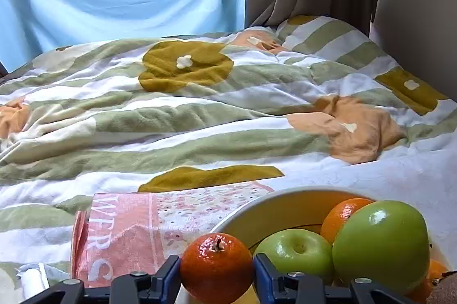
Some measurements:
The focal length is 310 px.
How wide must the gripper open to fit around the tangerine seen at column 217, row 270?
I'd put it at 34 mm.

